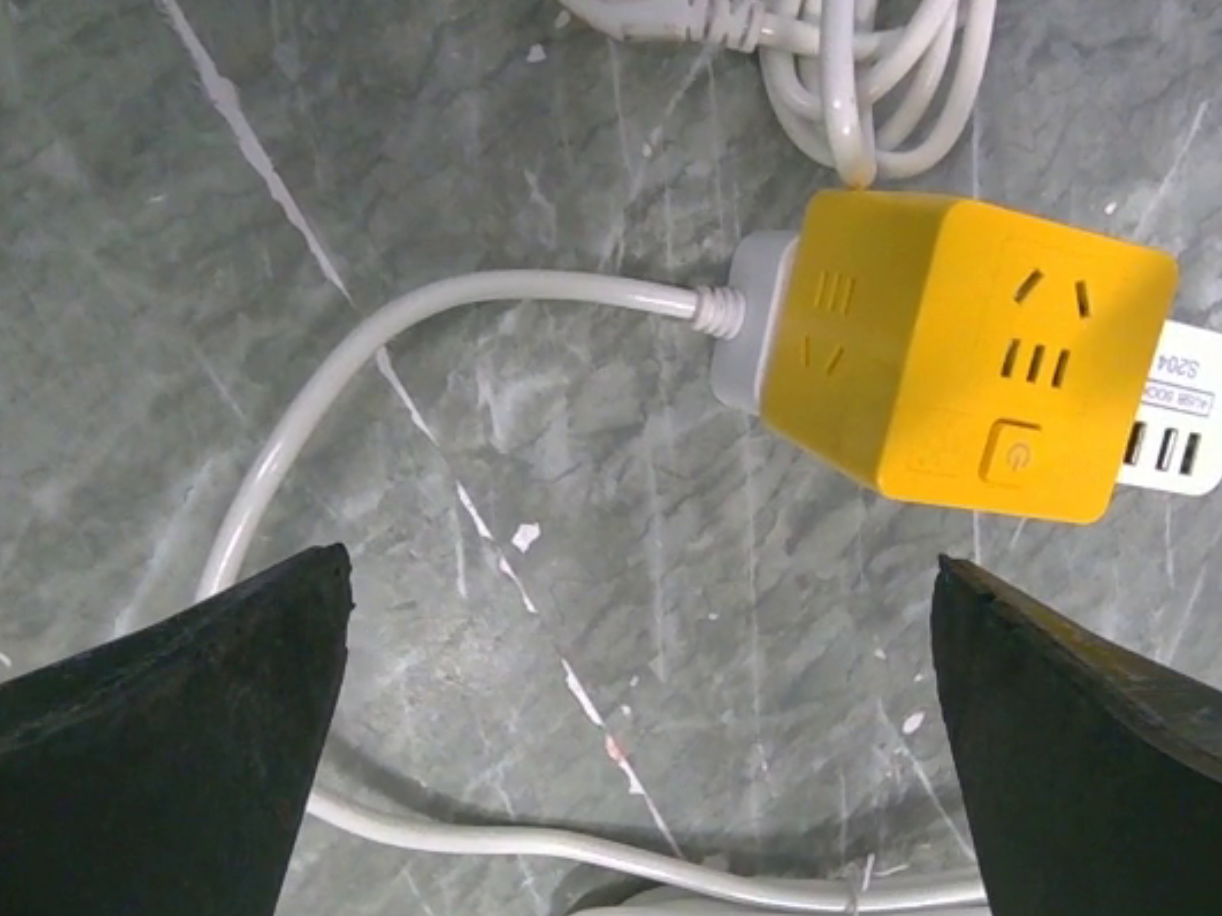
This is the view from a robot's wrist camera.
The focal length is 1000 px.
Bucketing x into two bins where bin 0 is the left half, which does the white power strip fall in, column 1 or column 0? column 1
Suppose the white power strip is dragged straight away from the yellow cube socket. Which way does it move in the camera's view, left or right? right
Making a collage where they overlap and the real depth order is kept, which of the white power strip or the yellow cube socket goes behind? the white power strip
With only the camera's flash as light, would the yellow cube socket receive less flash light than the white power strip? no
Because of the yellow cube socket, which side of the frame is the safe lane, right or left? left
